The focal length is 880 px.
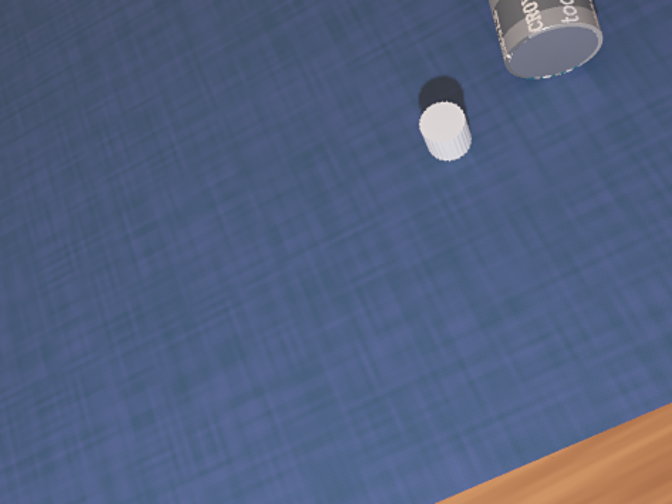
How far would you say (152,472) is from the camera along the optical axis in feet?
1.047

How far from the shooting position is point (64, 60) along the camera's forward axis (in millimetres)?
397

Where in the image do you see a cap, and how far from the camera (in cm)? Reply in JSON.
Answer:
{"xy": [445, 131], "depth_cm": 31.4}

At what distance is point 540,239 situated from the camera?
308 millimetres

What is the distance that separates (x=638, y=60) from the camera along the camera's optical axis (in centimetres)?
32.0

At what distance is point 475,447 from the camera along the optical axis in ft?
0.958

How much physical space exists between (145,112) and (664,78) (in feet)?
0.670

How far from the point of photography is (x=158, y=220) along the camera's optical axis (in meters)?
0.353

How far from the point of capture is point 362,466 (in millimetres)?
300

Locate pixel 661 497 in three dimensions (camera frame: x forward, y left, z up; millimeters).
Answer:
(274, -95, -73)

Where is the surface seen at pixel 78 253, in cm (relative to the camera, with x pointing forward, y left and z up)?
(35.9, 10.8, -0.1)

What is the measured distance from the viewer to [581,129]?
1.040ft
